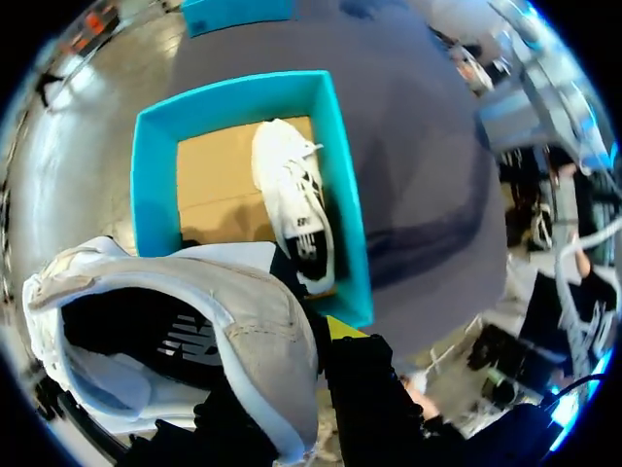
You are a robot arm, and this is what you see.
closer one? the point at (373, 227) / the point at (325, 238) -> point at (325, 238)
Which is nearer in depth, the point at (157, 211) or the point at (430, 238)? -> point at (157, 211)
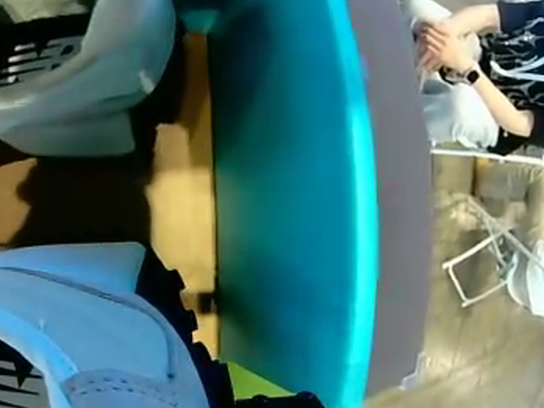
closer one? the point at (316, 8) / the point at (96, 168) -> point at (316, 8)
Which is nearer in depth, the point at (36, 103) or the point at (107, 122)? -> point at (36, 103)
